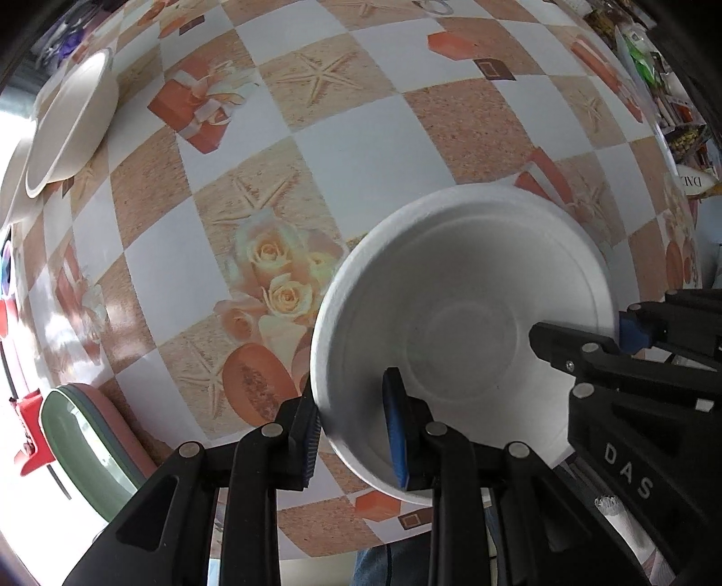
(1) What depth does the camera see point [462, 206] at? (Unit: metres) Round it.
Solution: around 0.09 m
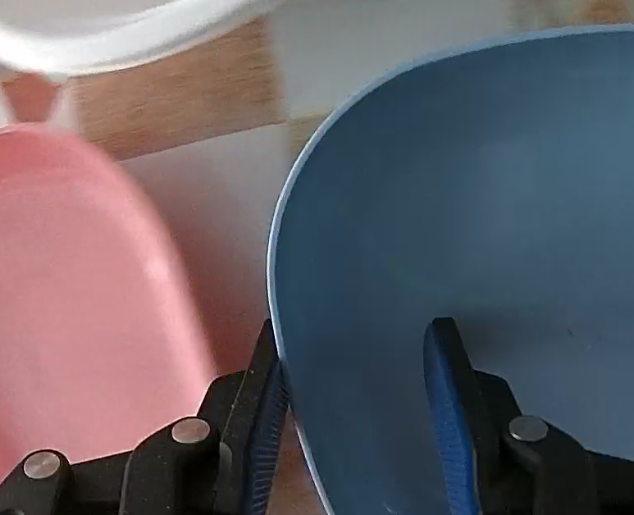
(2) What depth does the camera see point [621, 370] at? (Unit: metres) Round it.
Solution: around 0.10 m
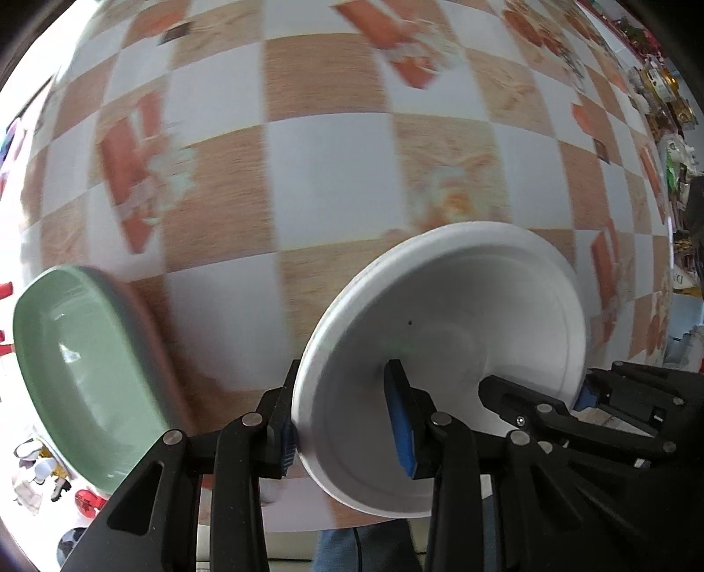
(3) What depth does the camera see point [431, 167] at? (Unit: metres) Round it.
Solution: around 0.12 m
